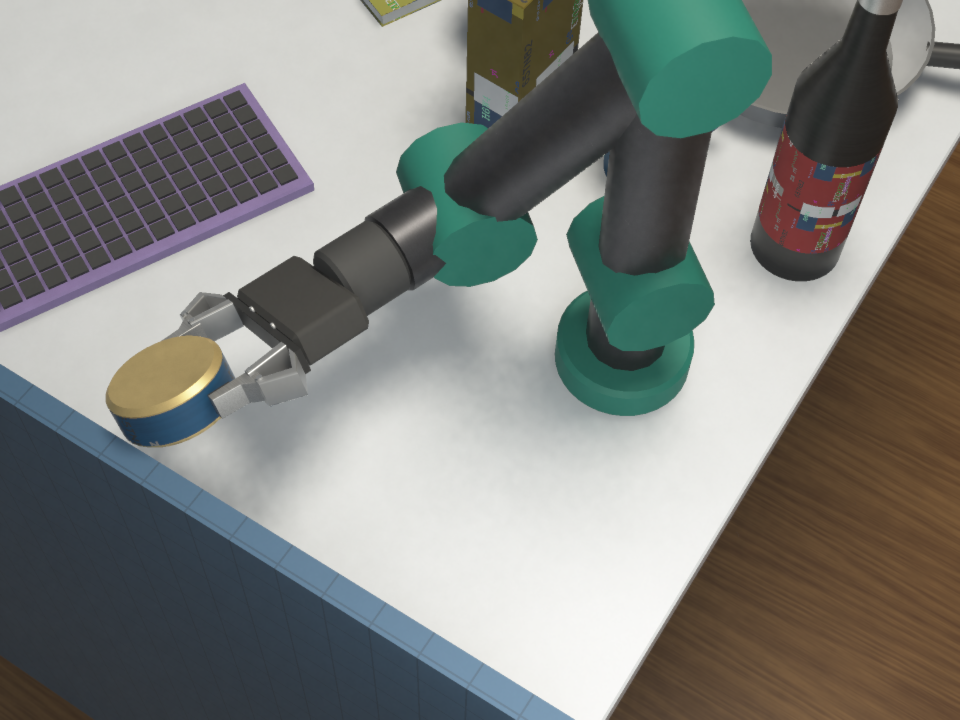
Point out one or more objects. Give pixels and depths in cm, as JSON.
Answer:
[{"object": "can", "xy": [168, 391], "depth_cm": 99.0}]

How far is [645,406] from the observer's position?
115.3 centimetres

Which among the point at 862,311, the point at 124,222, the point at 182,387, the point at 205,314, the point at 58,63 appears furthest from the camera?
the point at 862,311

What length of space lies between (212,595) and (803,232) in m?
0.536

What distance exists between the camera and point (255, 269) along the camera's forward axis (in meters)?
1.231

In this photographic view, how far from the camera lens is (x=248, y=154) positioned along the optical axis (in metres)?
1.272

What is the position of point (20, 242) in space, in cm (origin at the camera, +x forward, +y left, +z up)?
(122.3, 37.6, 9.6)

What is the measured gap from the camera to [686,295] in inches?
41.23

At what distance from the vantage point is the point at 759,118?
4.301 feet

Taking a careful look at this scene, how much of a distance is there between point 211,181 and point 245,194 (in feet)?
0.106

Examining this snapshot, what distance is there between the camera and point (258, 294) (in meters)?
1.061

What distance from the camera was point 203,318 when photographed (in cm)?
106.6

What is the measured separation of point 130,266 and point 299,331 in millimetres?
273

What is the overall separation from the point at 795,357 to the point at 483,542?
0.300 meters

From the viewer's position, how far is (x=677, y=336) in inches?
43.06

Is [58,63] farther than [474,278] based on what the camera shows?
Yes

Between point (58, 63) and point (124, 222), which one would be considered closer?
point (124, 222)

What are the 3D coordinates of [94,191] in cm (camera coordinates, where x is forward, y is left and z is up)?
(124.8, 32.2, 14.1)
